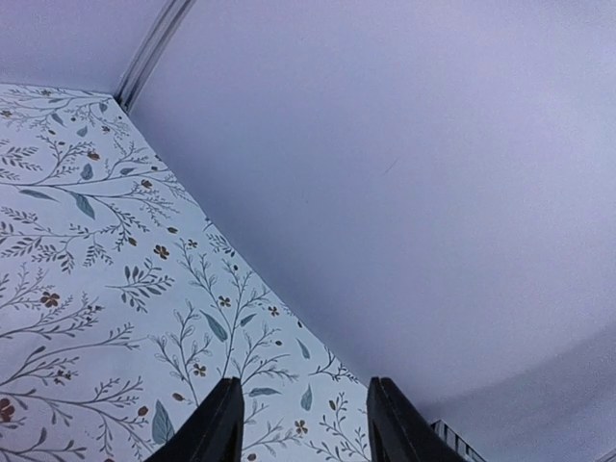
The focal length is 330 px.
closest between the spot at (458, 334) and the spot at (229, 419) ... spot at (229, 419)
depth order the spot at (458, 27) vs the spot at (99, 234) - farther ... spot at (458, 27)
farther one between the spot at (413, 302) and the spot at (213, 217) ... spot at (213, 217)
the spot at (512, 440) depth from viewpoint (mm) ... 350
